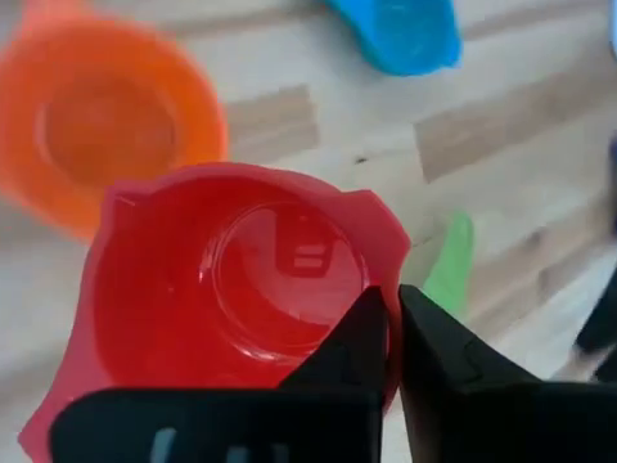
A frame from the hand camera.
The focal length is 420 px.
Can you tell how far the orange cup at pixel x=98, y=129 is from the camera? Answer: Looks like 21.0 centimetres.
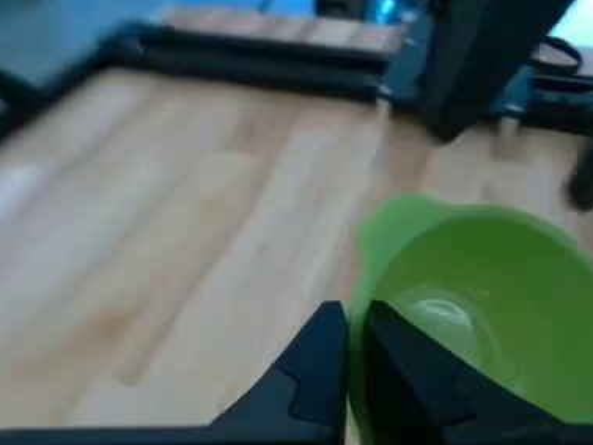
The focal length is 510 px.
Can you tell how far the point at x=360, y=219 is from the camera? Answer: Looks like 36.3 centimetres.
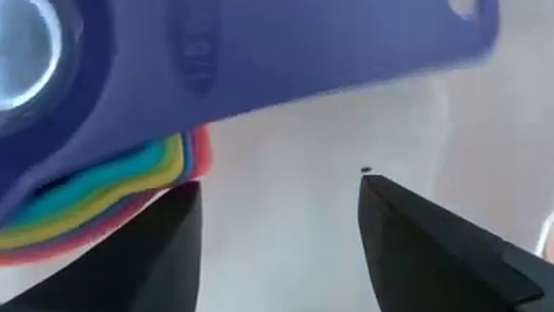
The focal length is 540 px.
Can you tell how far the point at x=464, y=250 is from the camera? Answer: Looks like 7.6 centimetres.
